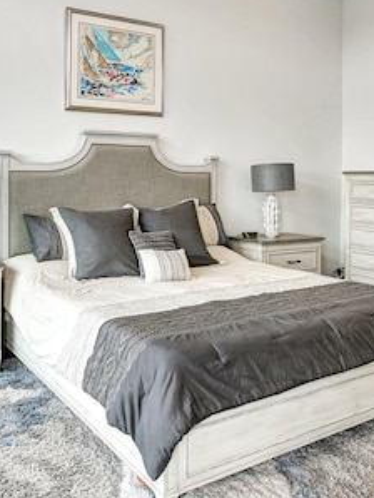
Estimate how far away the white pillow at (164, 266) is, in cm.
314.3
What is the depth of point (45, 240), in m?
3.463
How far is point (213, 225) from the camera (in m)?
4.230
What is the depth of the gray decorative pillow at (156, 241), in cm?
333.8
